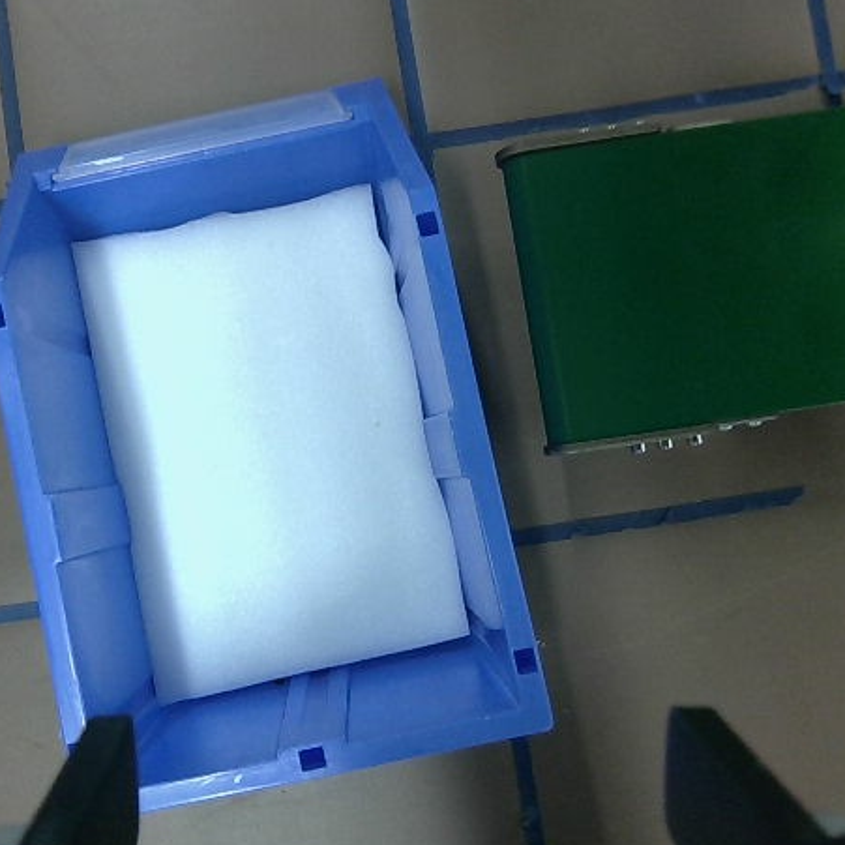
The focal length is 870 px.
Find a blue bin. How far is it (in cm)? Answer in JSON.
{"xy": [465, 692], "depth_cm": 39.3}
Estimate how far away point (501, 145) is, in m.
0.513
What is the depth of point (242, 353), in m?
0.473
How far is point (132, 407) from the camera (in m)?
0.472
